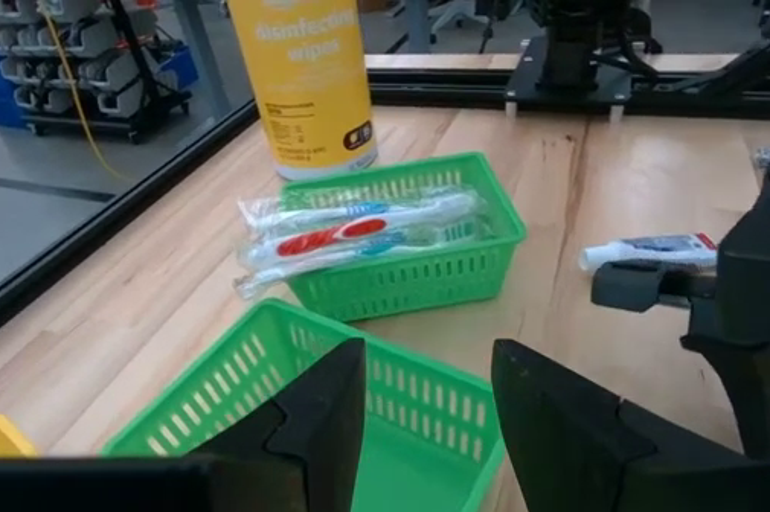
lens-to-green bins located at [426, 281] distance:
30.7cm
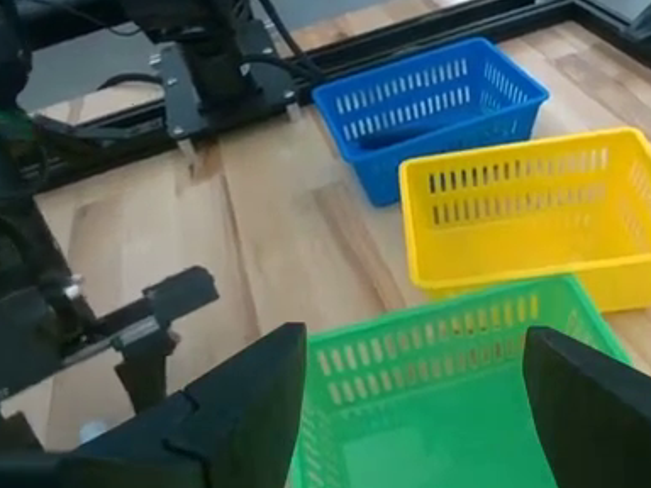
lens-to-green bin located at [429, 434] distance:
28.5cm
